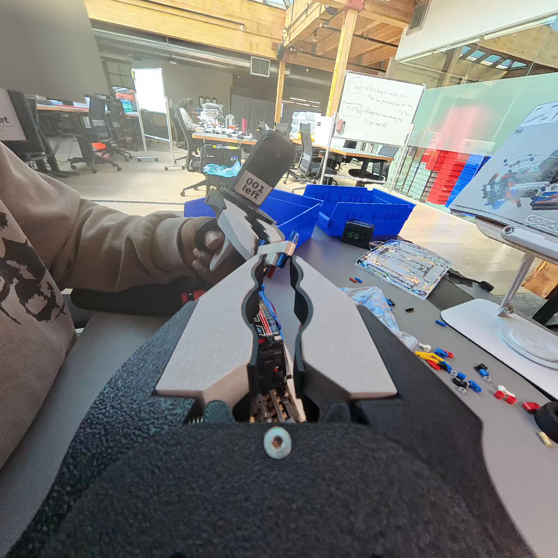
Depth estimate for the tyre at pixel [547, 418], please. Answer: The camera is separated from the tyre at pixel [547, 418] by 25.9 centimetres.
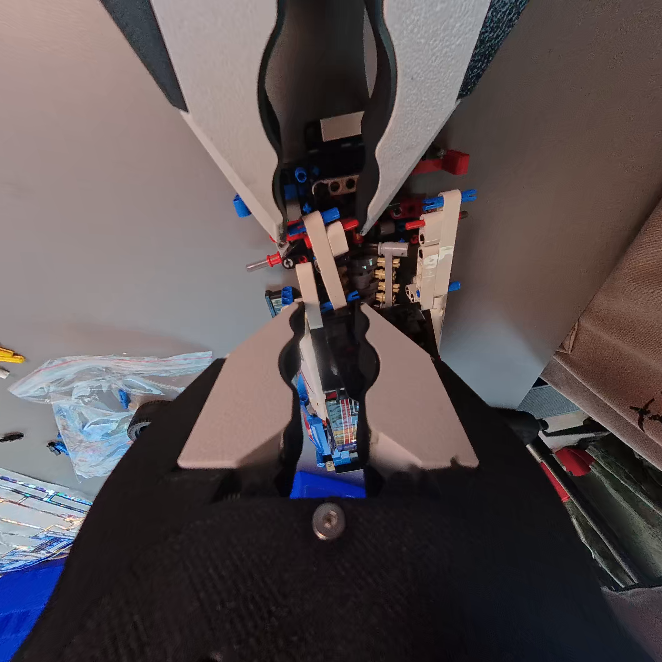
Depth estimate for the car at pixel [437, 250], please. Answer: The camera is separated from the car at pixel [437, 250] by 14.1 centimetres.
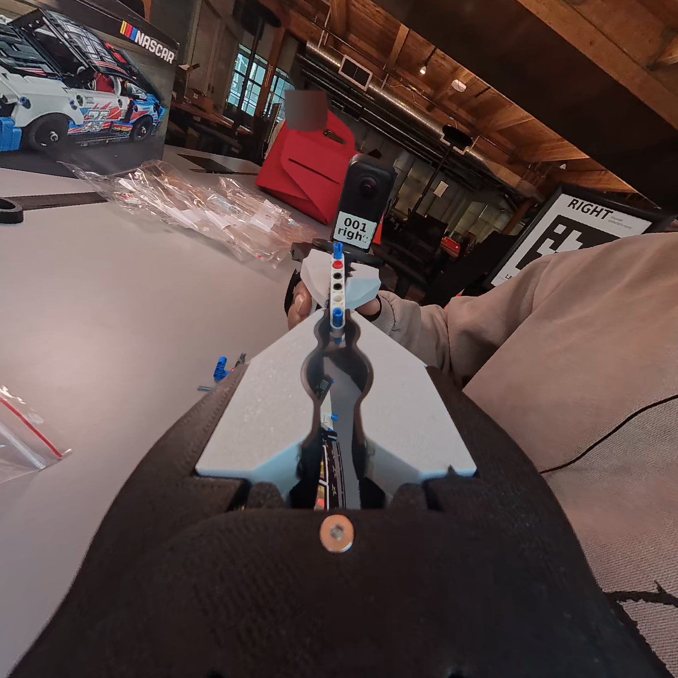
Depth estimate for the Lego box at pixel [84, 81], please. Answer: The camera is separated from the Lego box at pixel [84, 81] by 42.9 centimetres.
